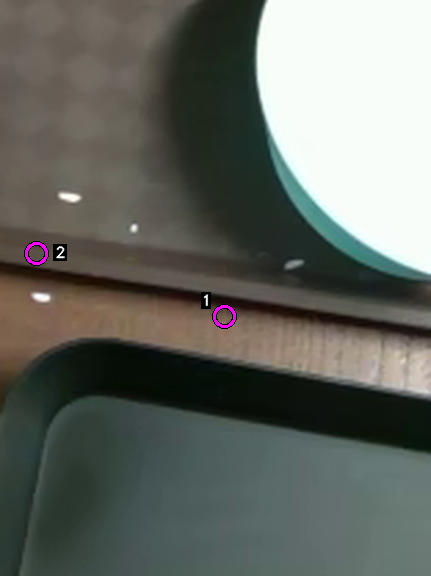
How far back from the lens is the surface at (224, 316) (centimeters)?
27.9

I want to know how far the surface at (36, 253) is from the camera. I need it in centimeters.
27.4

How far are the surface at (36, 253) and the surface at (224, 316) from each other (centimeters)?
6.1

